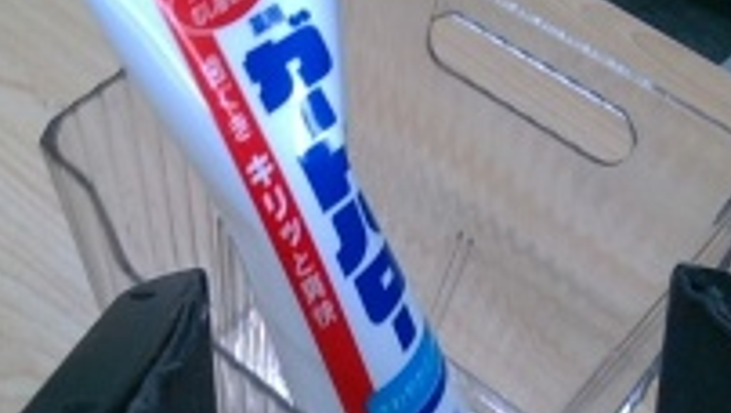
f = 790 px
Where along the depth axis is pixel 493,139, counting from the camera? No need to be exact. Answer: 193 mm.
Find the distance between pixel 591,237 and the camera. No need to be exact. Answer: 188 mm.
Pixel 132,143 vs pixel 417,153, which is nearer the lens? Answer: Pixel 132,143.
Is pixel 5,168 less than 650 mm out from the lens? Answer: Yep.
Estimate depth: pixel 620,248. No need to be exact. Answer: 183 mm.
